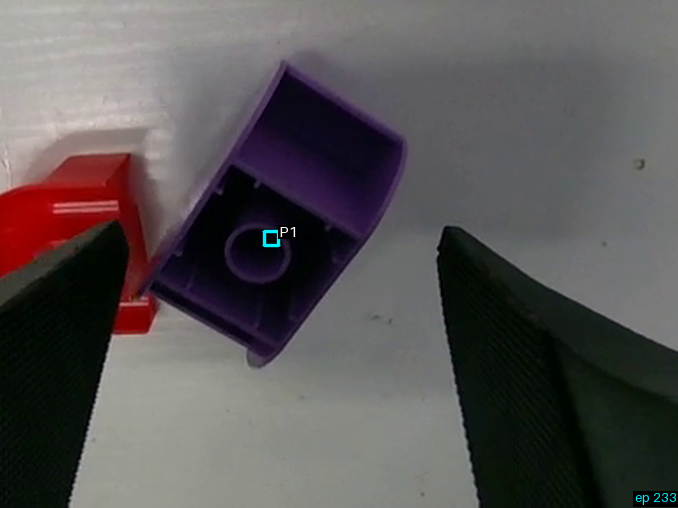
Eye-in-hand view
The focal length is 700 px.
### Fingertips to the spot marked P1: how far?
Approximately 0.8 cm

